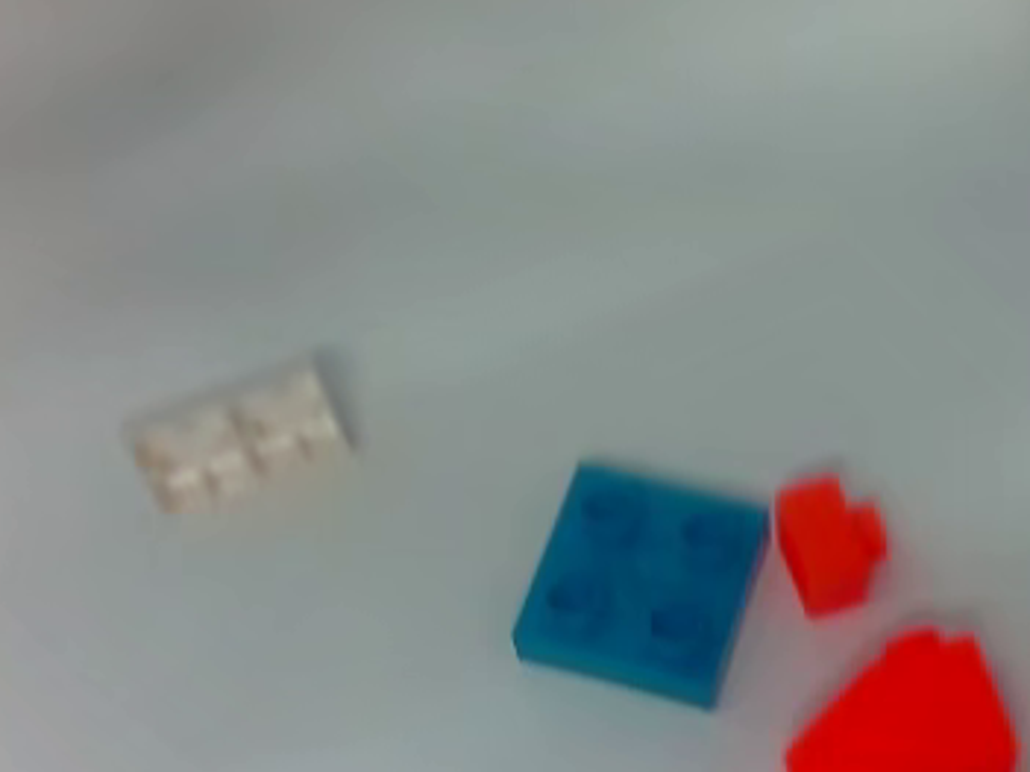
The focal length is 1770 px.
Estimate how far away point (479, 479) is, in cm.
28.7
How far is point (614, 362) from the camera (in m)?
0.294
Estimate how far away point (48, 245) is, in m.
0.312
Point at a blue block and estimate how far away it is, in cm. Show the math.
Location: (647, 567)
Endpoints: (614, 683), (666, 484)
Size in the image = sqrt((666 - 614)**2 + (683 - 484)**2) = 206 px
Physical size ~ 3.2 cm
Distance = focal length * physical size / size in the image = 1770 * 3.2 / 206 = 27.5 cm
